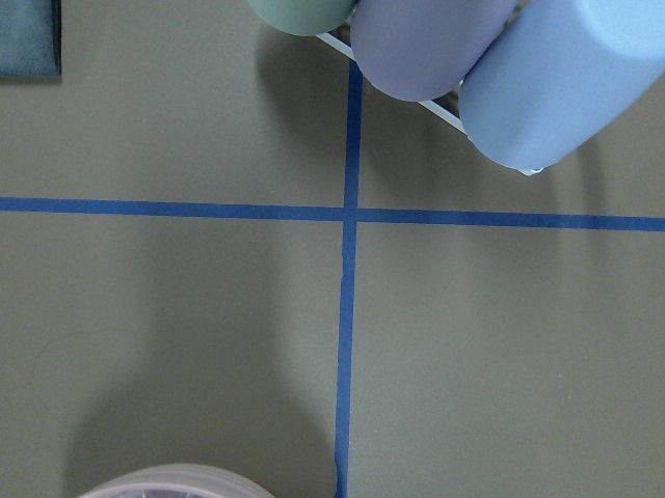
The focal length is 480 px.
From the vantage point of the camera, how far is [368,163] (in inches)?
13.70

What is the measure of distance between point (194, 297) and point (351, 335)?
0.117 meters

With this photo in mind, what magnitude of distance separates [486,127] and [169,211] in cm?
22.4

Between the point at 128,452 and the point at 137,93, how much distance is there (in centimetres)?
26.3

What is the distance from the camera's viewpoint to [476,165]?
0.347 m

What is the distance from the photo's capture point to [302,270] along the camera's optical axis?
13.73 inches

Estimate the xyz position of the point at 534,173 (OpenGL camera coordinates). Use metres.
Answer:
(0.145, 0.053, -0.346)

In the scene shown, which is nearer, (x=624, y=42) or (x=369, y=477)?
(x=624, y=42)

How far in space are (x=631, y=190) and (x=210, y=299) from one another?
31.4 cm

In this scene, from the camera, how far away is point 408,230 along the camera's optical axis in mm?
348

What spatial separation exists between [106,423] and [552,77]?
0.361 metres

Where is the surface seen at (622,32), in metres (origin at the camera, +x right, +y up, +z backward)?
(0.113, 0.084, -0.187)

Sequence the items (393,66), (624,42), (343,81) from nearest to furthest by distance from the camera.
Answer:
(624,42)
(393,66)
(343,81)

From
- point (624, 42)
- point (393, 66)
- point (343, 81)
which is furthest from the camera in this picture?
point (343, 81)

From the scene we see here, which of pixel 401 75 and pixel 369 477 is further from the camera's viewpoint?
pixel 369 477

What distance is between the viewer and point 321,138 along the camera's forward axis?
1.142ft

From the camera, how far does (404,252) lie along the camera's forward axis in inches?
13.69

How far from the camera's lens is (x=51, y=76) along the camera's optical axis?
0.349 metres

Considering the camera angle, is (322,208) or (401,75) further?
(322,208)

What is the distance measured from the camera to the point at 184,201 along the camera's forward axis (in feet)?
1.147

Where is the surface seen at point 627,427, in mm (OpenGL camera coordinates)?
(212, -130, -345)

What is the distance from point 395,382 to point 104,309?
218 mm

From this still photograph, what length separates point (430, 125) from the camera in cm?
34.7
